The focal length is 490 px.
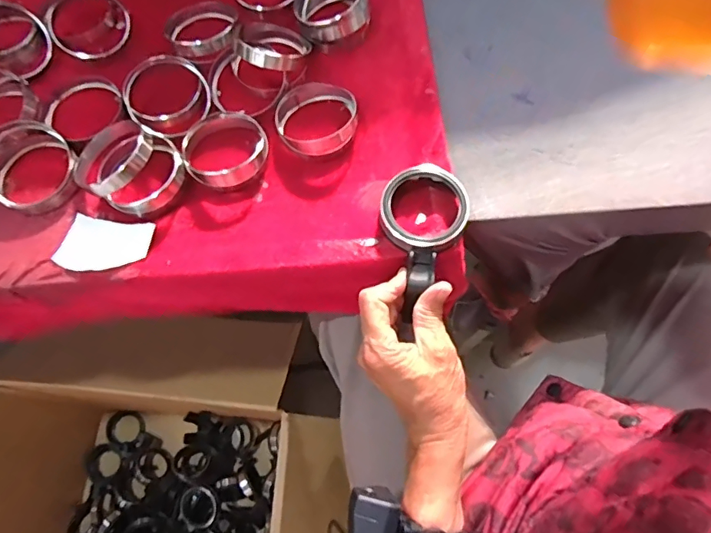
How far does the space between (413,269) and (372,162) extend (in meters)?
0.11

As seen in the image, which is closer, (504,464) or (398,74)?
(504,464)

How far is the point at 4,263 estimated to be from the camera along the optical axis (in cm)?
40.4

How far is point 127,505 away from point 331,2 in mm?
951

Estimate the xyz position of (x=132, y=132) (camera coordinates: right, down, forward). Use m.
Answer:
(-0.191, -0.115, 0.423)

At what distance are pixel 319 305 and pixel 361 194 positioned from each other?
10.8 centimetres

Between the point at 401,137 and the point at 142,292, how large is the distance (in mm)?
262

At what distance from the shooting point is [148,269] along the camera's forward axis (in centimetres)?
40.1

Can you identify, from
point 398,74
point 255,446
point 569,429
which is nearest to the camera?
point 569,429

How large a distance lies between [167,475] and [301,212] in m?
0.81

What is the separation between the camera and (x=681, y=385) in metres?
0.54

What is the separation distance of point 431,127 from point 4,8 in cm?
41.9

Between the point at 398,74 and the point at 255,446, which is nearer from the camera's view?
the point at 398,74

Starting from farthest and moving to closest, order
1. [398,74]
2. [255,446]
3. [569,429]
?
1. [255,446]
2. [398,74]
3. [569,429]

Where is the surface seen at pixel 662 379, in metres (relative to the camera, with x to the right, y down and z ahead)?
(0.339, 0.125, 0.544)

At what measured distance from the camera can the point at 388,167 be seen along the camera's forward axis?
42.7 cm

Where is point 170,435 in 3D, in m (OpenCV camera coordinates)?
(-0.390, 0.356, 1.038)

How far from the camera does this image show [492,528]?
37.5 centimetres

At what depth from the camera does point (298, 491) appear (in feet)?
2.23

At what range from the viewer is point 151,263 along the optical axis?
40.3 cm

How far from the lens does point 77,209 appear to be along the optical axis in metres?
0.42

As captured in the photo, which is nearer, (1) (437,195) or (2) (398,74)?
(1) (437,195)

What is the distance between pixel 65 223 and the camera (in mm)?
416
